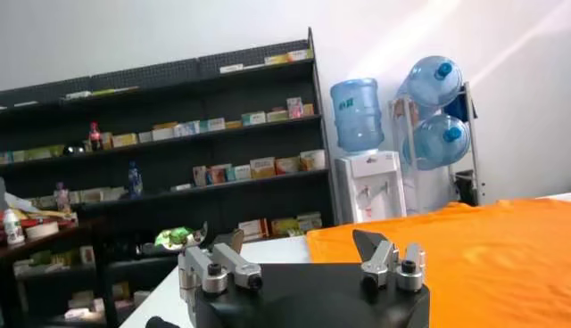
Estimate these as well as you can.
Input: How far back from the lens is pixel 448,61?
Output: around 141.8 centimetres
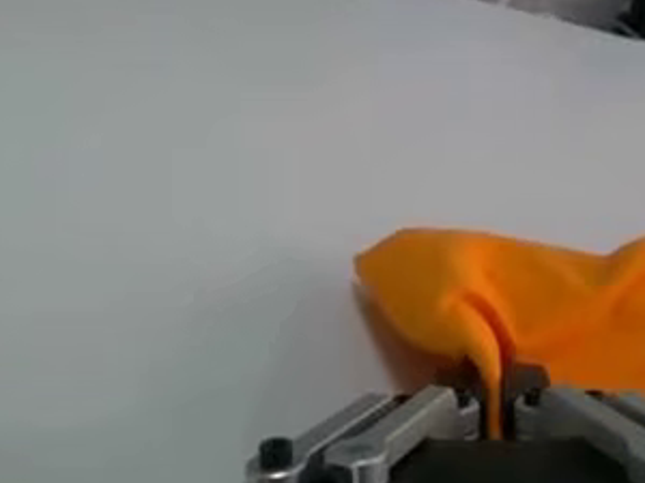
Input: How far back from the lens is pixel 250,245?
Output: around 28.8 centimetres
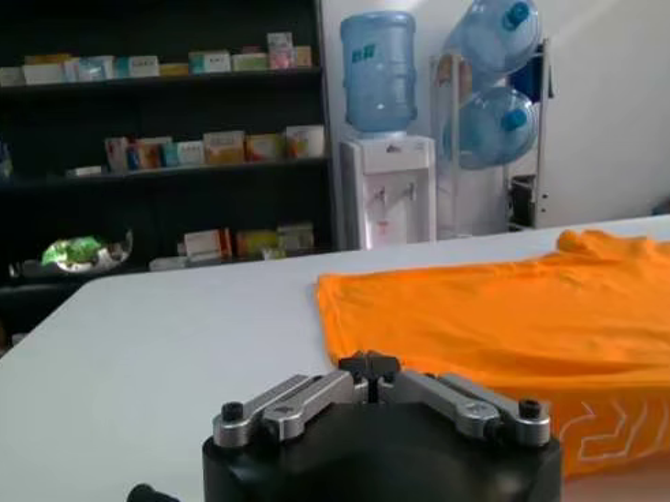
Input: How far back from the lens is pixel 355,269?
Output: around 62.1 centimetres
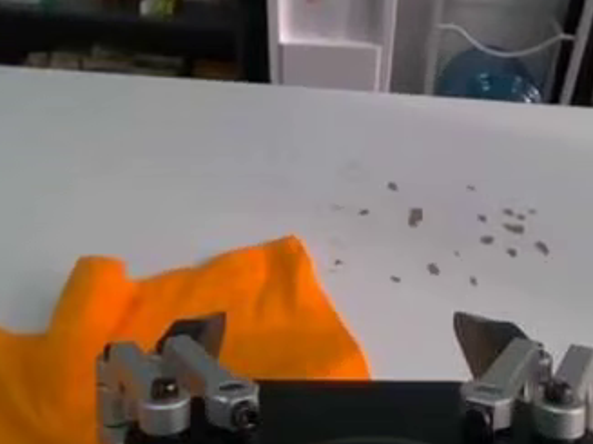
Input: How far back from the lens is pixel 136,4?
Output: around 160.7 centimetres
